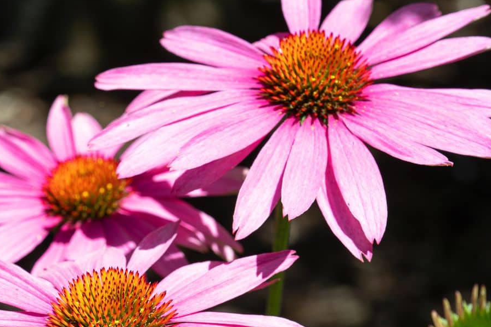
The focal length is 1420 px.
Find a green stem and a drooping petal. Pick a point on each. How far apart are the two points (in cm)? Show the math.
Green stem: at (278, 247), depth ≈ 34.0 cm
Drooping petal: at (174, 77), depth ≈ 34.5 cm
Gap in the image plane ≈ 4.9 cm
Depth gap = 34.5 − 34.0 = 0.5 cm
Distance = √(gap in the image plane² + depth gap²) = √(4.9² + 0.5²) = 4.9 cm
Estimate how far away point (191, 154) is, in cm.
31.6
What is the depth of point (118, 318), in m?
0.319
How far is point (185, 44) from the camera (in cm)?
35.6
